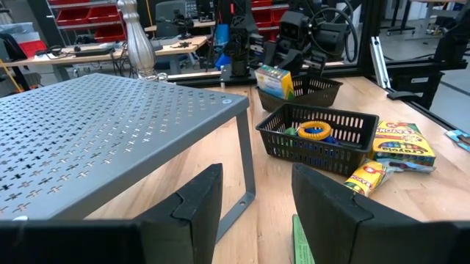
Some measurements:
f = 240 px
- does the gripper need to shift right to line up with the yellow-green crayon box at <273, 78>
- Yes.
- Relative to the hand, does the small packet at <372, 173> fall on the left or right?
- That's right.
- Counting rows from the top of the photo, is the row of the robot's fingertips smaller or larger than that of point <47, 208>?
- The row number is smaller for the robot's fingertips.
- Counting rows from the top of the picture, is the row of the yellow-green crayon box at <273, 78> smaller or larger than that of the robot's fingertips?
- The row number is smaller for the yellow-green crayon box at <273, 78>.
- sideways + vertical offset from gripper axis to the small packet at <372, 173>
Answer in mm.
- It's 156 mm to the right and 89 mm down.
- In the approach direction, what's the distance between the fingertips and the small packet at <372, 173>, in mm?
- 160 mm.
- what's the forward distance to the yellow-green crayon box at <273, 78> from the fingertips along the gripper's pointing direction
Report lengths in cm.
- 39.5 cm ahead.
